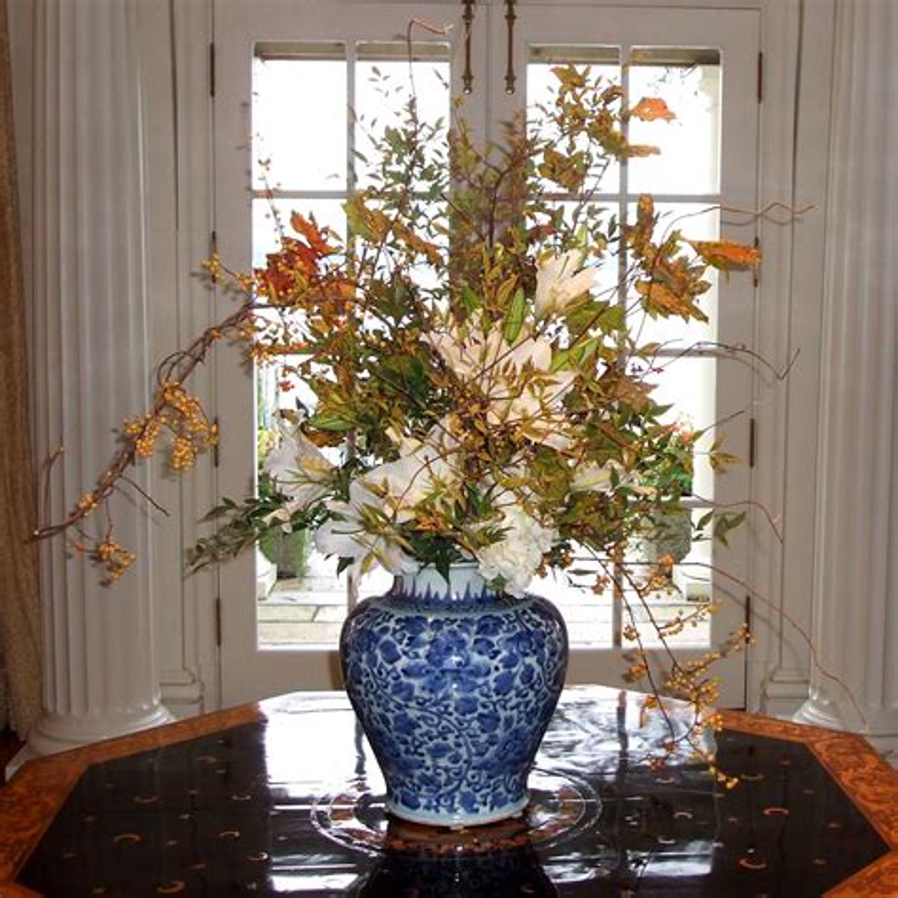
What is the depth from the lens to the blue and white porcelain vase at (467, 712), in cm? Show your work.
Opposite edges: (455, 564), (455, 827)
Real size parallel to the image plane ≈ 30.0 cm
Size in the image = 827 - 564 = 263 px
Focal length ≈ 1350 px
Depth = focal length × real size / size in the image = 1350 × 30.0 / 263 = 154.0 cm
